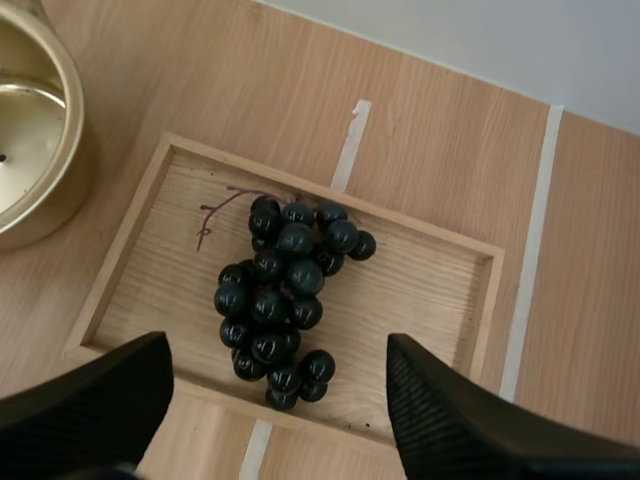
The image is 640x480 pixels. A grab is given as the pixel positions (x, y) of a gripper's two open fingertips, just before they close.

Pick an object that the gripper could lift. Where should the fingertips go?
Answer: [[200, 305], [336, 311]]

